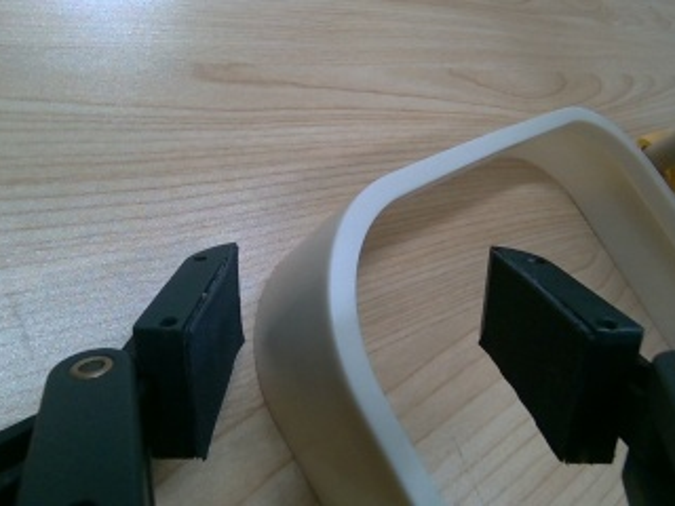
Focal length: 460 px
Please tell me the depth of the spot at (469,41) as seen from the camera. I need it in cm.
21.9 cm.
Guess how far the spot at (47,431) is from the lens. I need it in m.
0.052 m.
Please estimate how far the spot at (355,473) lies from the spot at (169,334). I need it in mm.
38 mm.
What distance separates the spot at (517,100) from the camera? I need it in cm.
22.0 cm.
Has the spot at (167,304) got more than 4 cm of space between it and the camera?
Yes.
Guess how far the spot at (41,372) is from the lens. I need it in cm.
8.5 cm.
